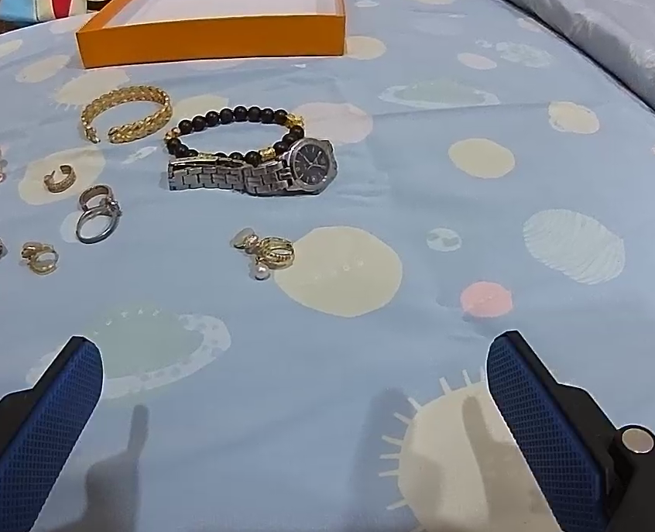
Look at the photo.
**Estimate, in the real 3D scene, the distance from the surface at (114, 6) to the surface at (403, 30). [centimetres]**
Looks like 26.0 cm.

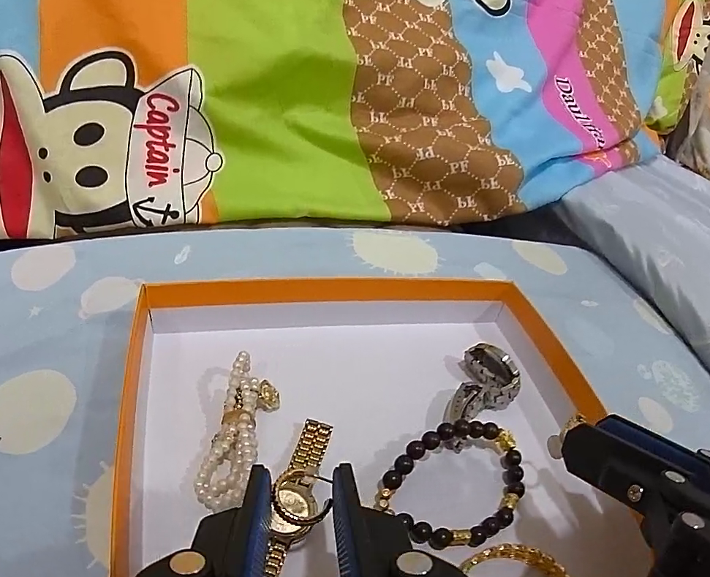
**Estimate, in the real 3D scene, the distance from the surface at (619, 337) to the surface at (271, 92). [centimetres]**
Looks like 34.5 cm.

